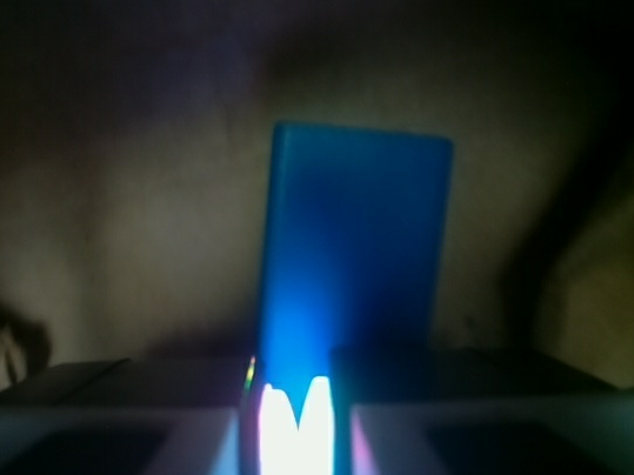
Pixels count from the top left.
> what is distance of the surface at (137, 142) to the camera
[A] 4.4 inches
[B] 6.7 inches
[C] 1.8 inches
[D] 2.8 inches
D
> Depth reading at the surface at (454, 238)?
[A] 3.2 inches
[B] 2.1 inches
[C] 4.9 inches
[D] 1.4 inches
A
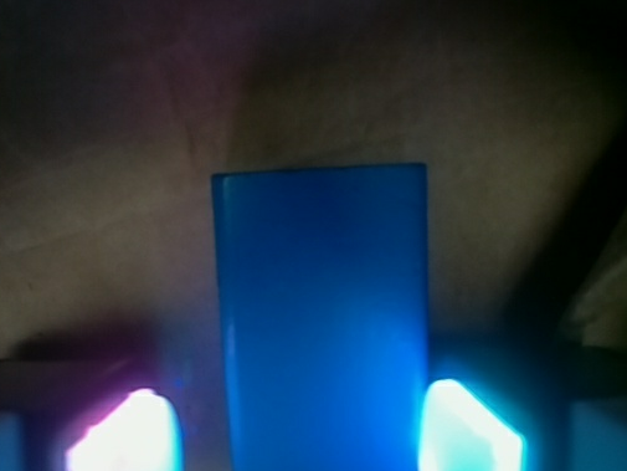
> what is distance of the surface at (311, 54) to the camera
[A] 3.0 inches
[B] 5.7 inches
A
> Depth reading at the surface at (615, 73)?
[A] 3.2 inches
[B] 5.7 inches
A
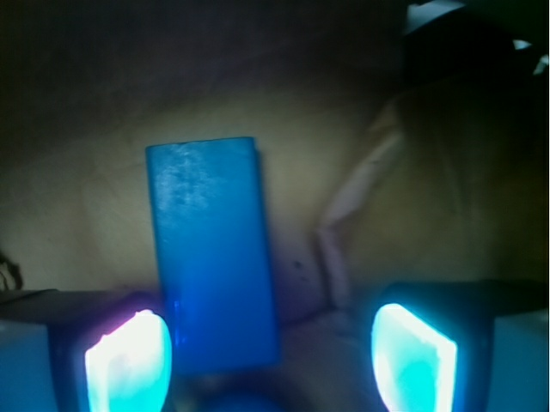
> what is distance of the surface at (314, 321) to the camera
[A] 0.8 inches
[B] 2.1 inches
[C] 3.5 inches
[D] 1.3 inches
C
> Depth reading at the surface at (177, 39)?
[A] 5.6 inches
[B] 2.1 inches
[C] 3.4 inches
[D] 9.1 inches
C
